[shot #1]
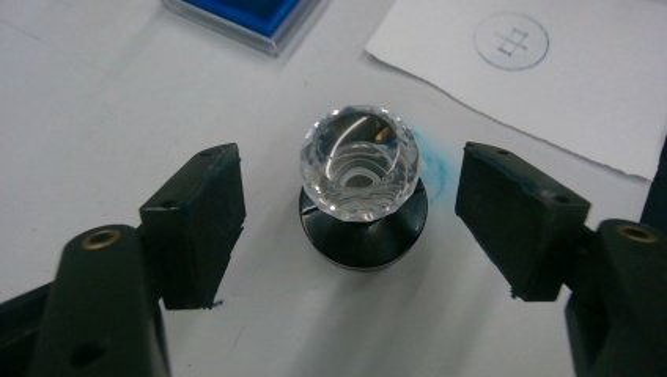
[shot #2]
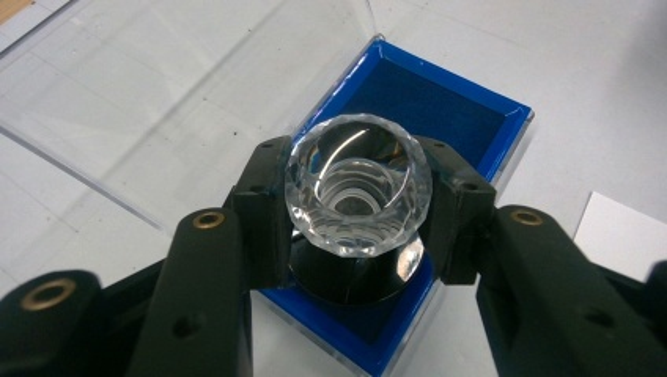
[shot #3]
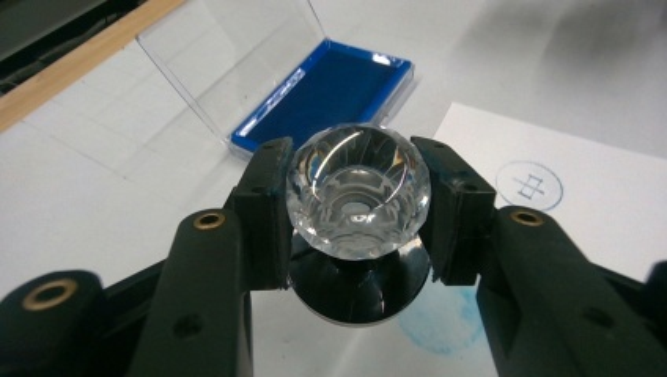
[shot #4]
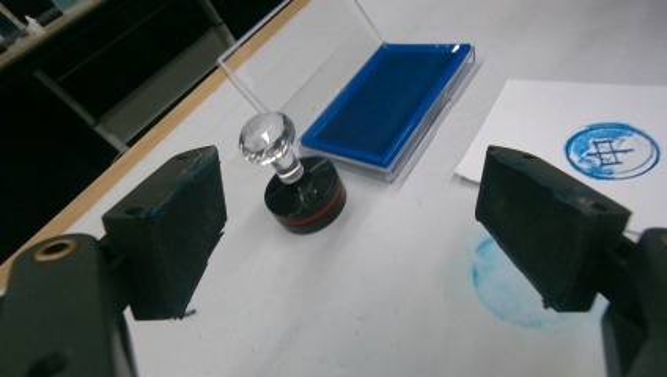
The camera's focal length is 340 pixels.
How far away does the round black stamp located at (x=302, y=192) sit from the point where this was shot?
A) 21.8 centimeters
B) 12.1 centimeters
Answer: A) 21.8 centimeters
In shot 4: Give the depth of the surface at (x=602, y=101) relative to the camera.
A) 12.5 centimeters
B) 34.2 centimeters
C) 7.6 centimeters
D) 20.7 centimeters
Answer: D) 20.7 centimeters
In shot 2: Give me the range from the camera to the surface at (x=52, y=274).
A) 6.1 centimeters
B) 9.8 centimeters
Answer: A) 6.1 centimeters
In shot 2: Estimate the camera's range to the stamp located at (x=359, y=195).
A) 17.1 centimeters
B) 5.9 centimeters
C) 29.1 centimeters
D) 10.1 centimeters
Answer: D) 10.1 centimeters
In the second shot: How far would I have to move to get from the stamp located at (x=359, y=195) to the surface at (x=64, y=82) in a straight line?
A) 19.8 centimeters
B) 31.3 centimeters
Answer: A) 19.8 centimeters
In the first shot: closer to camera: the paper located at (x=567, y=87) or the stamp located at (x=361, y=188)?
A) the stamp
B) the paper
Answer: A) the stamp
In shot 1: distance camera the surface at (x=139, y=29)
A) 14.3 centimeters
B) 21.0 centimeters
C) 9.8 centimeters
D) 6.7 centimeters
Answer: B) 21.0 centimeters
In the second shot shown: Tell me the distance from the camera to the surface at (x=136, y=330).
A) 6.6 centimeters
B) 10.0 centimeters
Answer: A) 6.6 centimeters
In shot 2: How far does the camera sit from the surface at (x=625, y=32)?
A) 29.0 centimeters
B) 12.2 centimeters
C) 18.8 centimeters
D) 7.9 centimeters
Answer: C) 18.8 centimeters
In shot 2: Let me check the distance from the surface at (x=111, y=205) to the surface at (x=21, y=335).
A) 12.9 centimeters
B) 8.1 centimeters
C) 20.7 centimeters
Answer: A) 12.9 centimeters
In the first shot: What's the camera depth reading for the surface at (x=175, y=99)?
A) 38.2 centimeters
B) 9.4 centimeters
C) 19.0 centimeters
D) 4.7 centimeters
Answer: C) 19.0 centimeters
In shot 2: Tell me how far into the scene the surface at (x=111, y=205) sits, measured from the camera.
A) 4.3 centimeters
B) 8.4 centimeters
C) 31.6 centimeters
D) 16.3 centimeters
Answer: D) 16.3 centimeters
